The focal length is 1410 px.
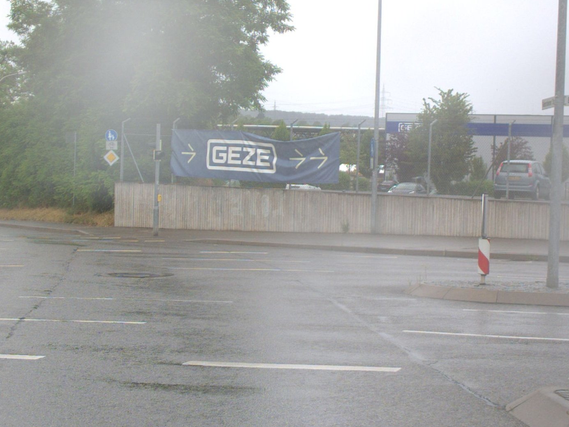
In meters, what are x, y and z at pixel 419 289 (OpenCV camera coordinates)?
(1.95, 1.08, 20.37)

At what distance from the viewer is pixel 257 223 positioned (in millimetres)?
43017

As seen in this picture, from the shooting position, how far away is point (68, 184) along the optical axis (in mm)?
61818

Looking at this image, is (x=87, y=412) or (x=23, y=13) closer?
(x=87, y=412)

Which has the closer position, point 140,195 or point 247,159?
point 247,159

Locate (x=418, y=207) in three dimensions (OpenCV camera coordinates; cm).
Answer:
(369, -16, 3894)

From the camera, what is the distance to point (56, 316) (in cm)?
1604

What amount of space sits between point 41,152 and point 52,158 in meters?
1.56

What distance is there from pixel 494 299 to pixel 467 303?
58 centimetres

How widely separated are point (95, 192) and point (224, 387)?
149 feet

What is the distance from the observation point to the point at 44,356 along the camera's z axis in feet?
41.1

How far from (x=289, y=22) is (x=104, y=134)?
9.24 m

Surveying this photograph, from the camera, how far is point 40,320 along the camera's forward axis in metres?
15.6

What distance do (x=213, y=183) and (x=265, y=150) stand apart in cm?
239

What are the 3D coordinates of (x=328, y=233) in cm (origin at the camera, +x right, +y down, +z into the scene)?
(125, 57, 4034)

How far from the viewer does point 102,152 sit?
52666 millimetres

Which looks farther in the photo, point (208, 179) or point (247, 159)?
point (208, 179)

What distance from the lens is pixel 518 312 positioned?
17514 mm

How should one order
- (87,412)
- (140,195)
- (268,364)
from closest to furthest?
(87,412) → (268,364) → (140,195)

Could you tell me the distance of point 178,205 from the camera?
45308mm

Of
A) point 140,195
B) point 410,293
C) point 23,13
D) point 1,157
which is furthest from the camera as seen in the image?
point 1,157

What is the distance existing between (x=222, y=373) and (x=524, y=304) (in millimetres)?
8274

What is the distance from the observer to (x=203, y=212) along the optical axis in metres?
44.6
